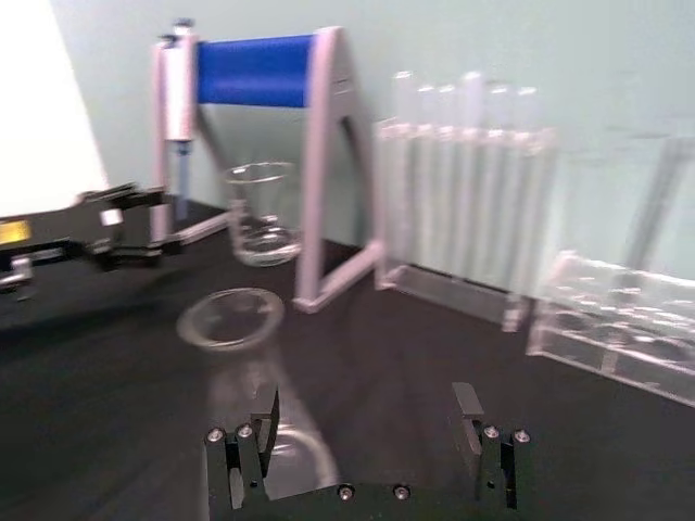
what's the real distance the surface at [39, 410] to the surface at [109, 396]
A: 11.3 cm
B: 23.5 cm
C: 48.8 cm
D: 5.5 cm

D: 5.5 cm

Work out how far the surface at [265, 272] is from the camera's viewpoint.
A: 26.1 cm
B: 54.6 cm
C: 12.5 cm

B: 54.6 cm

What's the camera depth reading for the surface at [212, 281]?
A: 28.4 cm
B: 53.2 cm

B: 53.2 cm

